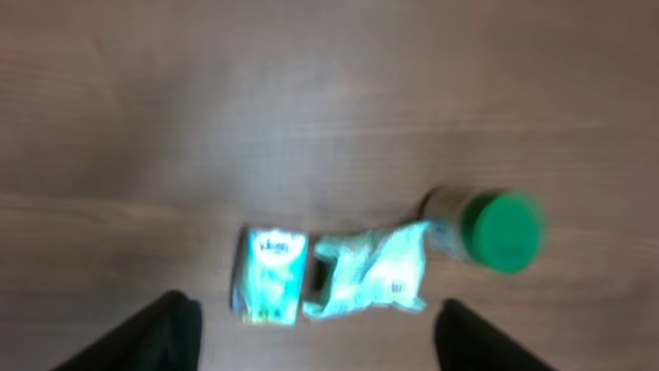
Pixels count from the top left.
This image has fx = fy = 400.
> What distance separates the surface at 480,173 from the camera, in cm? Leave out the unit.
40.7
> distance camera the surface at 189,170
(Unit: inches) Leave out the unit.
12.6
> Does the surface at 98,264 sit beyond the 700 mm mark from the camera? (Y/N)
N
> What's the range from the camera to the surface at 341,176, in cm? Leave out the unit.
36.1
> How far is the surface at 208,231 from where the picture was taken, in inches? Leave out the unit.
12.9
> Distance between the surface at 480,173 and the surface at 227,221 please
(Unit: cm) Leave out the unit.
25.4
